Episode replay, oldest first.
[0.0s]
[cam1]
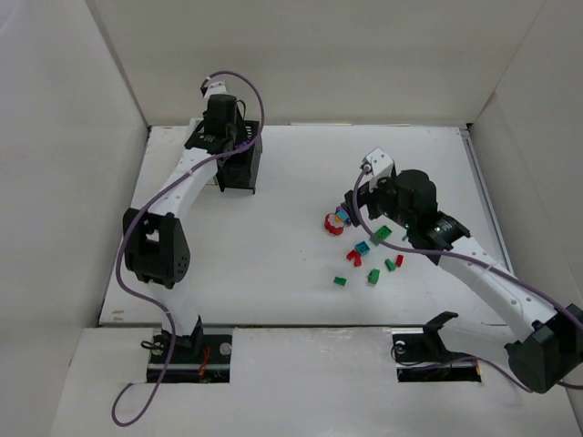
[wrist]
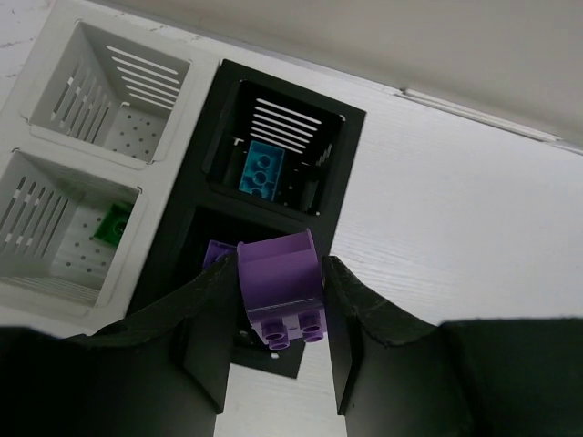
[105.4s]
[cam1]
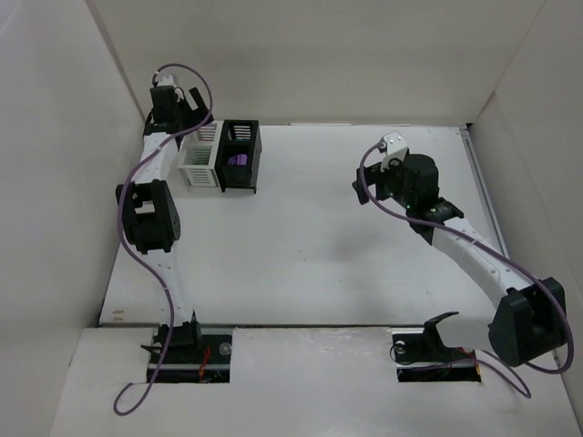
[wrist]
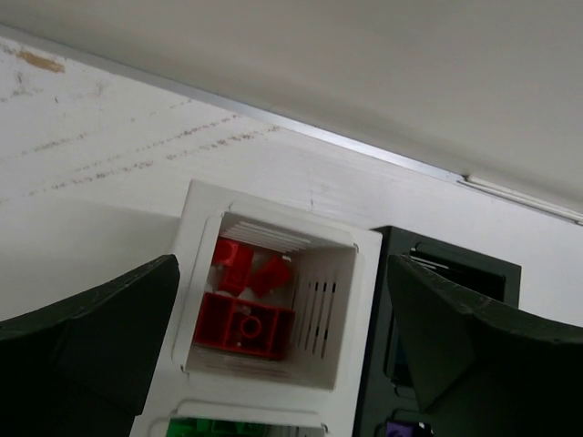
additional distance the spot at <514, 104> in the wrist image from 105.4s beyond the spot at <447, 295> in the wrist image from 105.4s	192 mm
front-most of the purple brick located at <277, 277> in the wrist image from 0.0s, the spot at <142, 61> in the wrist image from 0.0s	the purple brick located at <277, 277> in the wrist image from 0.0s
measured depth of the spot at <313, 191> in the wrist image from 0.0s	280 mm
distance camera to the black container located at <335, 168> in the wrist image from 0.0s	244 mm
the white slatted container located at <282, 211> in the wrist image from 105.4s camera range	183 mm
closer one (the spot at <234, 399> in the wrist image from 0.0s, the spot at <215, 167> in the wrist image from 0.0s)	the spot at <215, 167> in the wrist image from 0.0s
